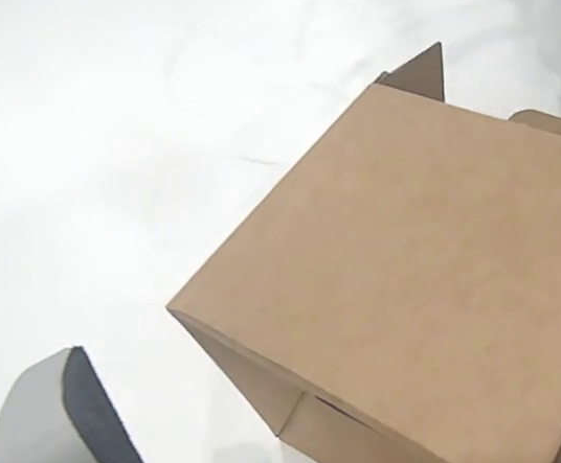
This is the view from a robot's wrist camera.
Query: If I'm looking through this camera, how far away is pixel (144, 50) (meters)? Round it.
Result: 0.36
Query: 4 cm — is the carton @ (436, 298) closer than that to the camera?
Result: No
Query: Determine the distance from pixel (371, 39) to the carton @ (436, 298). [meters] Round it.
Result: 0.25
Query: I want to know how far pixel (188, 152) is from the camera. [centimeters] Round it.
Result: 28
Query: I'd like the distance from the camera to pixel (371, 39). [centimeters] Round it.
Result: 31
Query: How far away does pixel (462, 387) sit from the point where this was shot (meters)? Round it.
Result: 0.08
